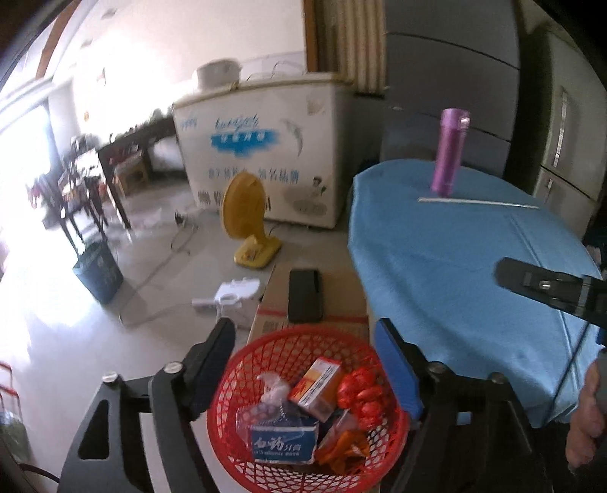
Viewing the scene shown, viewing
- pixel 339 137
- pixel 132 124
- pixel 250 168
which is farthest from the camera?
pixel 132 124

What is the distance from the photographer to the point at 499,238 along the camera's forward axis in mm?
360

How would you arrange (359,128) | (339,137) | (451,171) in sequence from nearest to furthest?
(451,171)
(339,137)
(359,128)

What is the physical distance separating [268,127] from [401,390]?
48.54 inches

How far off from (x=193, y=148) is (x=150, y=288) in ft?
3.024

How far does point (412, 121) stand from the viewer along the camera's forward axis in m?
0.740

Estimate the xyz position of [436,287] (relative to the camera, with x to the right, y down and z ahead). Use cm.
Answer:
(18.2, 3.6, 28.2)

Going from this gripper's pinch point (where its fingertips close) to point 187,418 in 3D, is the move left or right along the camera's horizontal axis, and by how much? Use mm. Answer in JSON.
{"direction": "left", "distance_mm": 39}

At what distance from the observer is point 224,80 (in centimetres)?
100.7

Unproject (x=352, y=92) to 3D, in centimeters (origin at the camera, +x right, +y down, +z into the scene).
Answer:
(30.3, -103.6, 114.0)

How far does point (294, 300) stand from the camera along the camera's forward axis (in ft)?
1.621

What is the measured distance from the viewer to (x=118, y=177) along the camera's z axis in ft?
7.104

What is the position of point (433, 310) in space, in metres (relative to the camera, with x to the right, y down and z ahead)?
(0.162, 0.062, 0.255)

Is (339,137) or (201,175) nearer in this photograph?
(339,137)

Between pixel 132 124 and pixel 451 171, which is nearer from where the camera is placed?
pixel 451 171

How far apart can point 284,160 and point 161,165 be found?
2.294 metres

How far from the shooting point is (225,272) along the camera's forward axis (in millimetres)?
1200

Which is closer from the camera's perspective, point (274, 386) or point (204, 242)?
point (274, 386)

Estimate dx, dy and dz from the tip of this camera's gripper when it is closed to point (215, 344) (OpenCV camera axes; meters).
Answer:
(-0.038, 0.001, -0.039)

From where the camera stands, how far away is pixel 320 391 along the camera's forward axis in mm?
260

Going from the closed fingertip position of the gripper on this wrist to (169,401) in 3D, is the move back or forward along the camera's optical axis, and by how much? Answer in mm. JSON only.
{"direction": "back", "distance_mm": 74}

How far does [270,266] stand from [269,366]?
90.8cm

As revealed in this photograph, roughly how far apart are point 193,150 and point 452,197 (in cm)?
147.3

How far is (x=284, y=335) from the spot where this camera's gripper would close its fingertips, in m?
0.186

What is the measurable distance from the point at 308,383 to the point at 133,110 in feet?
11.297

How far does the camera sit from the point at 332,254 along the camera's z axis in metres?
1.248

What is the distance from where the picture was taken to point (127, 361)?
0.795 m
